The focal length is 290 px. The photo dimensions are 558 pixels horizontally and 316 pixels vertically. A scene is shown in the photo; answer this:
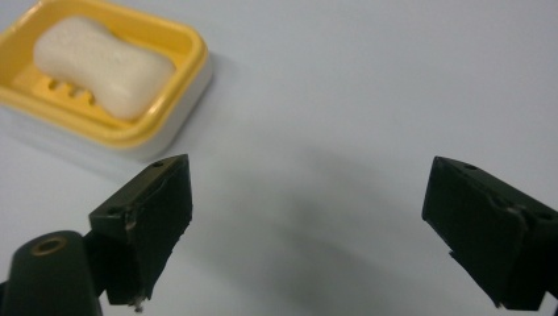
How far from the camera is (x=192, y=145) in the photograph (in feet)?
0.638

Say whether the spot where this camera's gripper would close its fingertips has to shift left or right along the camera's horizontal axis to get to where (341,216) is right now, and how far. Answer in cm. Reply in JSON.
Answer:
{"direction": "right", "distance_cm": 3.0}

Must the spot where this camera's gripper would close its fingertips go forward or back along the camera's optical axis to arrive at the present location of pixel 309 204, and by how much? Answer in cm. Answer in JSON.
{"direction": "forward", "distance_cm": 6.5}

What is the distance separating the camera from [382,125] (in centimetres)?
20.2

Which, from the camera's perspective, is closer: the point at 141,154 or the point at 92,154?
the point at 141,154

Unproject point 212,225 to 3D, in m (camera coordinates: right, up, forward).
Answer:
(-0.040, -0.041, 0.172)

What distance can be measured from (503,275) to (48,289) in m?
0.094

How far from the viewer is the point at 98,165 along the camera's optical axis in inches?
7.38

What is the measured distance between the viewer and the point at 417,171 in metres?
0.188

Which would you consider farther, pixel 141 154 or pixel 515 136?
pixel 515 136

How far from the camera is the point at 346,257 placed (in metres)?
0.165

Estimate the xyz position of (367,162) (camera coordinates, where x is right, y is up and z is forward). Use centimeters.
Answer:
(5.9, -0.3, 19.0)

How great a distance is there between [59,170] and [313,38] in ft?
0.688

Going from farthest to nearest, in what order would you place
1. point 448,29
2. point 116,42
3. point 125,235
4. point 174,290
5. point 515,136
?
point 448,29
point 515,136
point 116,42
point 174,290
point 125,235

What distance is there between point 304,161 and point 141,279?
13.6 centimetres

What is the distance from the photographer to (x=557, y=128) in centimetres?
20.3

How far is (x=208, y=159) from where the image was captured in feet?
0.623

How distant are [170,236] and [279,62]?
7.04 inches

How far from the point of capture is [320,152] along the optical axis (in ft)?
0.634

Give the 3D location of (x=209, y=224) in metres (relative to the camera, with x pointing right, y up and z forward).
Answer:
(-0.041, -0.040, 0.172)

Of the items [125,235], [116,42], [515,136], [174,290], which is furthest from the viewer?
[515,136]

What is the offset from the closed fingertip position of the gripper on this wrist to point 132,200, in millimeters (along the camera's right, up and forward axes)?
(-43, -4, -46)

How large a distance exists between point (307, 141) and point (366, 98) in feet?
0.193

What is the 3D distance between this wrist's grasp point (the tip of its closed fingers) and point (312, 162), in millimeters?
79

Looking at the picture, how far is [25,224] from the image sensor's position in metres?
0.171

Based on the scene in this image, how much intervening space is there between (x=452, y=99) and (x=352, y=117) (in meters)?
0.079

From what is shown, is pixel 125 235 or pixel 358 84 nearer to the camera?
pixel 125 235
